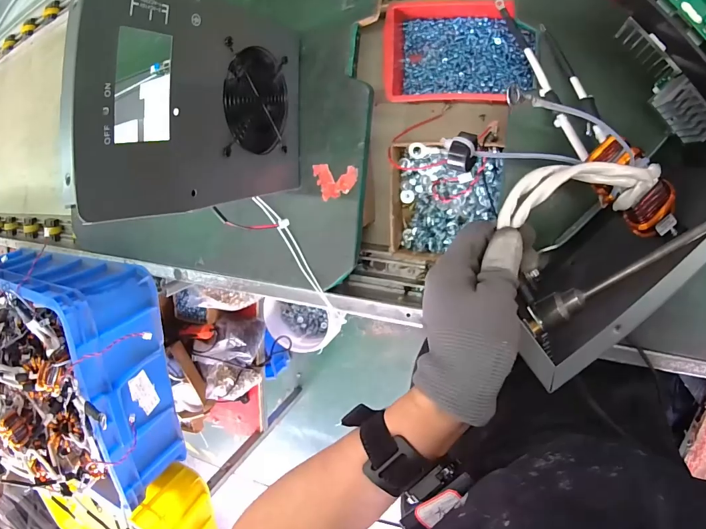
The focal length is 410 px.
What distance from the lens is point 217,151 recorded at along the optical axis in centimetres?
34.2

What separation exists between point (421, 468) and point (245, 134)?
0.33 m

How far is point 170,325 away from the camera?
1110mm

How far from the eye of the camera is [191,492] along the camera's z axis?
2.366ft

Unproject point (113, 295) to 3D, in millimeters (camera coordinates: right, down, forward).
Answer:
(-378, 39, 568)

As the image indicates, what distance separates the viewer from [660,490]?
15.7cm

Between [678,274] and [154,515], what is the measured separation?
2.810 feet

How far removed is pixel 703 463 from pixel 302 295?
25.70 inches

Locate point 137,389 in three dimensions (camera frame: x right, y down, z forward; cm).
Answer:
(-37.4, 20.4, 61.3)

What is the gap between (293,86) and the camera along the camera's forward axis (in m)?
0.45

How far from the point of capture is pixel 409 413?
0.784 ft

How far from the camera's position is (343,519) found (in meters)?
0.24

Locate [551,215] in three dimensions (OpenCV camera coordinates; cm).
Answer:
(20.9, -5.6, 40.0)

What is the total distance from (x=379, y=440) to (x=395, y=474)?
0.080ft

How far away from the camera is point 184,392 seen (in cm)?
112.4

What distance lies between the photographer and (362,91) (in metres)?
0.44
